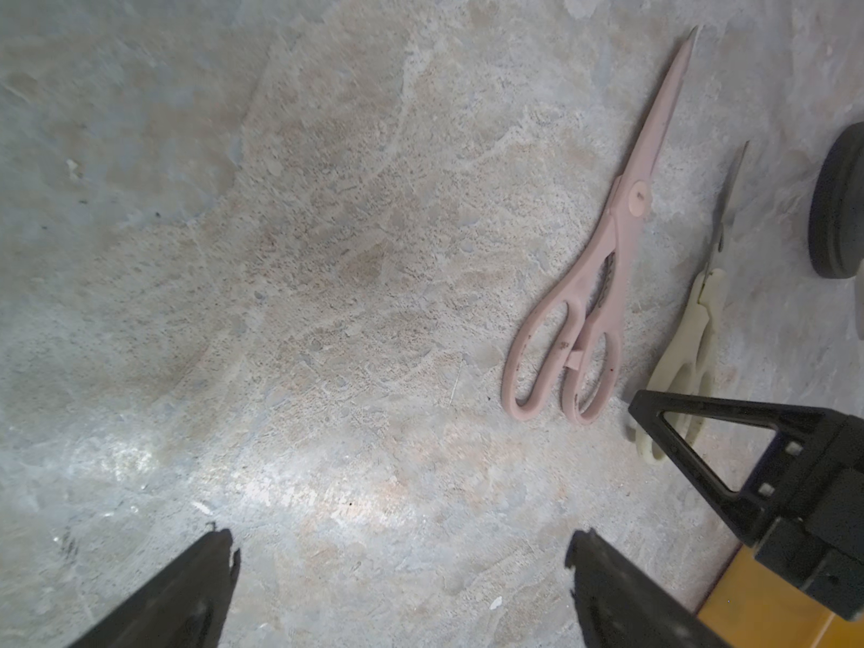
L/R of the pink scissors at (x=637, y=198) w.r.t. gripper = right
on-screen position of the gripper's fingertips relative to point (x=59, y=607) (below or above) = above
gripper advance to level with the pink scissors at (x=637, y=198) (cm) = 13.5
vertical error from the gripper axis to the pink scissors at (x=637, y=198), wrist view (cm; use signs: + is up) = 6.5
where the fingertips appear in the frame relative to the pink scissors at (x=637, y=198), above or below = below
